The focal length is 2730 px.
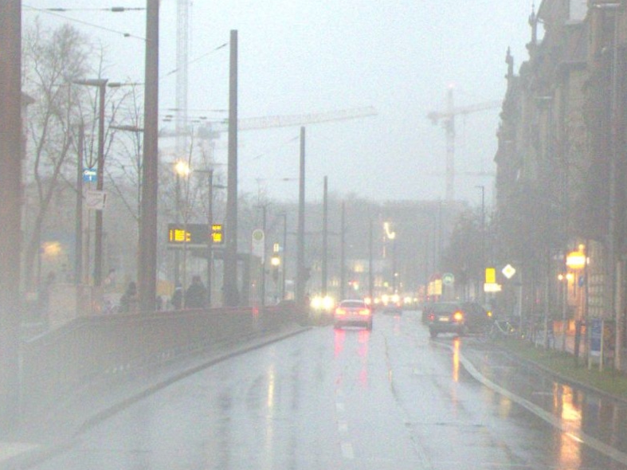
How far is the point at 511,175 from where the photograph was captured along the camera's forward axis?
49.6 meters

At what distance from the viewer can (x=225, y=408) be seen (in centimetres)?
1782

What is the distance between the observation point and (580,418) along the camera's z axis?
4930cm

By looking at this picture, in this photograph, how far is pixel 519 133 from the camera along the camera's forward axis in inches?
1948

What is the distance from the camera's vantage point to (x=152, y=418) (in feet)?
58.7

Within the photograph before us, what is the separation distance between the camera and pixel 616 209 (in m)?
49.3

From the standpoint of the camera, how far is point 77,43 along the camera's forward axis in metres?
17.9
